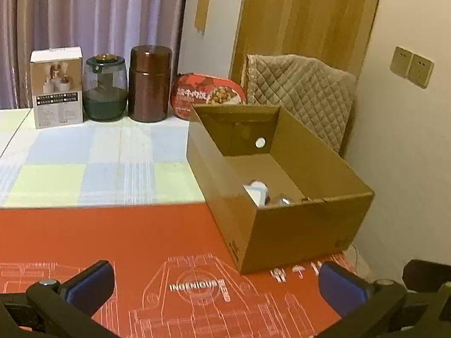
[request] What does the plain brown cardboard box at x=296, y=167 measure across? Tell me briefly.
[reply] Roughly 0.249 m.
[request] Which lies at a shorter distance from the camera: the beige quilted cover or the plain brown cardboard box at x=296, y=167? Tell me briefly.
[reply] Should be the plain brown cardboard box.
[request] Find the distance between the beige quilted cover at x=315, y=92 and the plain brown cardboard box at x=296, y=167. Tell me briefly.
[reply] About 0.427 m apart.
